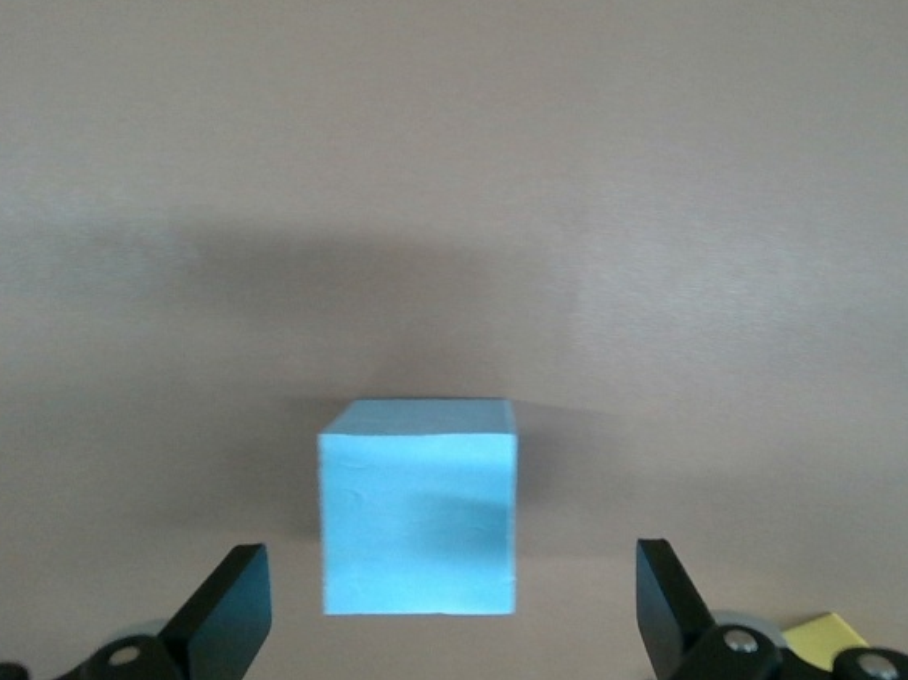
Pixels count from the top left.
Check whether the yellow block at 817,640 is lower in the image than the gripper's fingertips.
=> Yes
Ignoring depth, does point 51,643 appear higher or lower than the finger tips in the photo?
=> Lower
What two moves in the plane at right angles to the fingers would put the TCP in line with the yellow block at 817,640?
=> Right by 5.6 inches and down by 3.1 inches
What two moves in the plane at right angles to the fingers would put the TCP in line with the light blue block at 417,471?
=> Left by 0.5 inches and up by 0.4 inches
